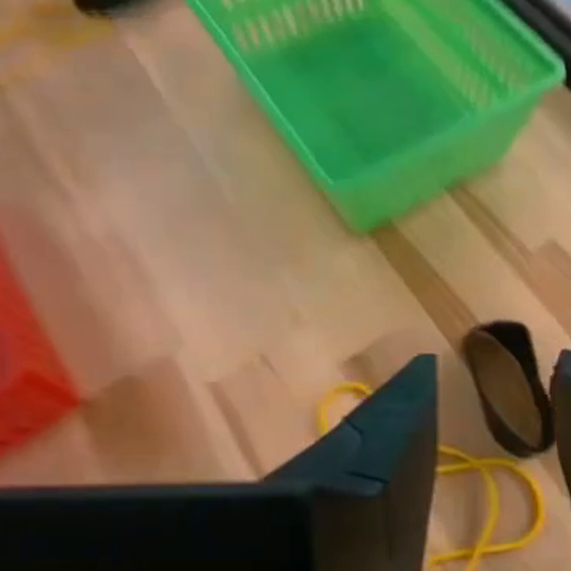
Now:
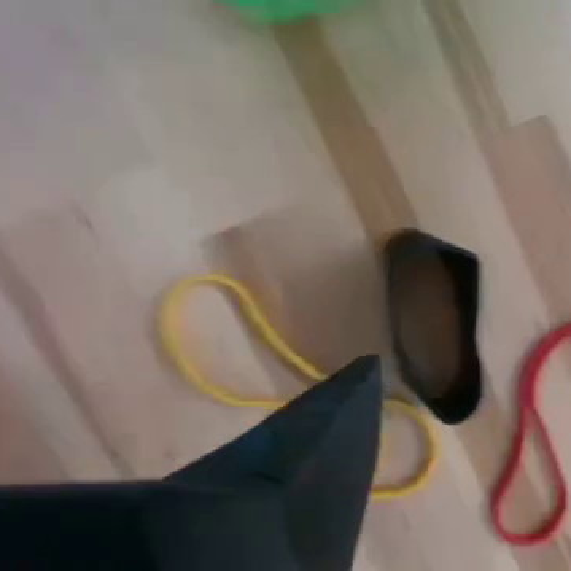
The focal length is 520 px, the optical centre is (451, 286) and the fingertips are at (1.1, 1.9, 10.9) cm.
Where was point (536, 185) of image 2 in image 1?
[560, 282]
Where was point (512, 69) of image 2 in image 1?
[520, 219]
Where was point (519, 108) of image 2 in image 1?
[532, 240]
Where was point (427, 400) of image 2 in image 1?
[522, 454]
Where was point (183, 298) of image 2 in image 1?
[329, 403]
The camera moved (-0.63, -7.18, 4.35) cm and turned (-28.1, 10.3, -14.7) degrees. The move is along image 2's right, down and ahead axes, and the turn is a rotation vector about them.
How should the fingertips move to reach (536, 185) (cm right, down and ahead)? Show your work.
Same point in image 1: (560, 282)
Lens distortion: small
With the camera's turn undone = (560, 282) rotated by (28.1, -10.3, 14.7) degrees = (504, 29)
Disparity in y = 29 - 185 = -156 px
Pixels from centre = 29 - 286 = -257 px
Depth = (focal length * move down - pixels from centre * move ahead) / disparity = (520 * (-7.18) - (-257) * 4.35) / (-156) = (-3733.6 - (-1117.95)) / (-156) = -2615.65 / (-156) = 16.8 cm
Right of the camera = (x - centre x) * depth / focal length = (536 - 451) * 16.8 / 520 = 2.7 cm
Down from the camera = (y - centre y) * depth / focal length = (185 - 286) * 16.8 / 520 = -3.3 cm
Offset = (right, down, depth) - fingertips = (2.7, -3.3, 16.8) - (1.1, 1.9, 10.9) = (1.6, -5.2, 5.9) cm
Would the fingertips close on that exact spot? no
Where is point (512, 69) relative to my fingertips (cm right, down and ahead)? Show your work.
Same point in image 1: (520, 219)
Lens distortion: small
With the camera's turn undone = (520, 219) rotated by (28.1, -10.3, 14.7) degrees = (485, -66)
Disparity in y = -66 - 69 = -135 px
Pixels from centre = -66 - 286 = -352 px
Depth = (focal length * move down - pixels from centre * move ahead) / disparity = (520 * (-7.18) - (-352) * 4.35) / (-135) = (-3733.6 - (-1531.2)) / (-135) = -2202.4 / (-135) = 16.3 cm
Right of the camera = (x - centre x) * depth / focal length = (512 - 451) * 16.3 / 520 = 1.9 cm
Down from the camera = (y - centre y) * depth / focal length = (69 - 286) * 16.3 / 520 = -6.8 cm
Offset = (right, down, depth) - fingertips = (1.9, -6.8, 16.3) - (1.1, 1.9, 10.9) = (0.8, -8.7, 5.4) cm
Would the fingertips close on that exact spot? no
